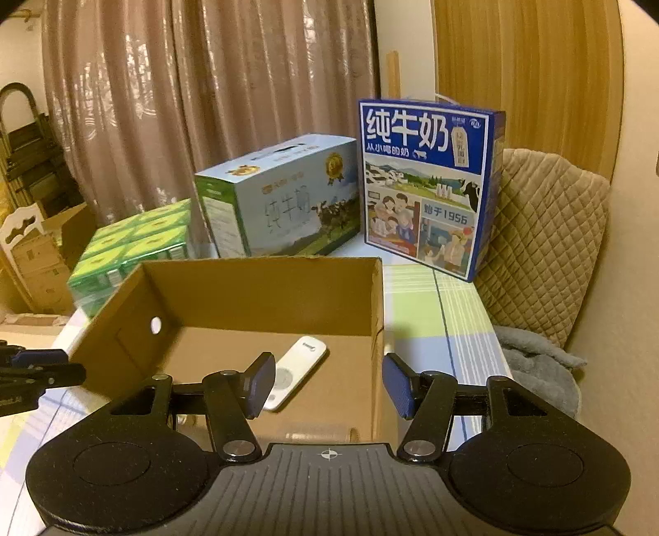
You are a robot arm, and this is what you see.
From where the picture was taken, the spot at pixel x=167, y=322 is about 17.6 in away.
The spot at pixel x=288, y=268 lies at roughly 14.0 in from the camera.
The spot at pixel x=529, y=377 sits 21.7 in from the camera.
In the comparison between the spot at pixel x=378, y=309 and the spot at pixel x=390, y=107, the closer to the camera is the spot at pixel x=378, y=309.
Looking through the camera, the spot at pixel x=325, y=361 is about 15.3 in away.
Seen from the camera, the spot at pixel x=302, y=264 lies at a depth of 13.8 in.
